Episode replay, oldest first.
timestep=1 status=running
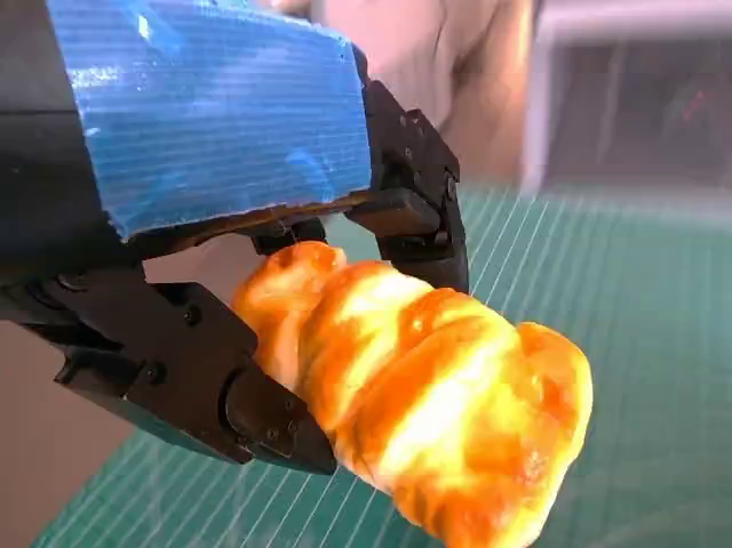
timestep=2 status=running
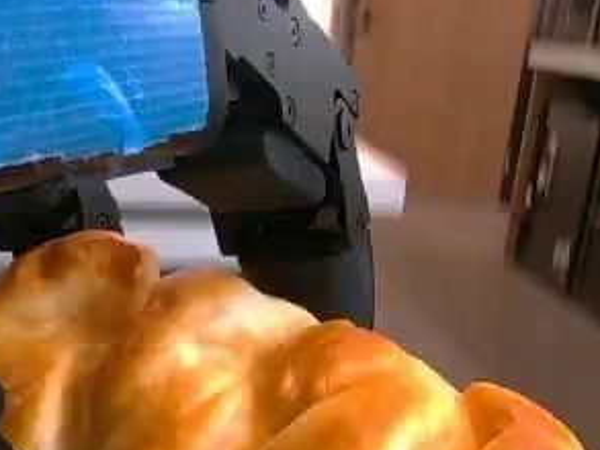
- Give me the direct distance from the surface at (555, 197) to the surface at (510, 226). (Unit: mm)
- Best guess: 313 mm.
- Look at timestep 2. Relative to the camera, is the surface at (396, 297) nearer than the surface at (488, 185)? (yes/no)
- Yes.
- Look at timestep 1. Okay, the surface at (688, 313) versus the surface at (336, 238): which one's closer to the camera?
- The surface at (688, 313) is in front.
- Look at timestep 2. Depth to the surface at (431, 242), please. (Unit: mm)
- 3654 mm.
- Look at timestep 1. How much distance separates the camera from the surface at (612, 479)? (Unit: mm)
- Roughly 179 mm from the viewpoint.
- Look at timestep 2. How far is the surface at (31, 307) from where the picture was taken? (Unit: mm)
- Somewhere near 113 mm.
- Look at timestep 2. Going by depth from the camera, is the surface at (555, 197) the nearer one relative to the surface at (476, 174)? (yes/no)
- Yes.
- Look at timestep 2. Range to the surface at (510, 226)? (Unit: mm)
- I'd say 3353 mm.
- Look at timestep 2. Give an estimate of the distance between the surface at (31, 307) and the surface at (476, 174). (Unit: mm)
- Estimated: 3767 mm.
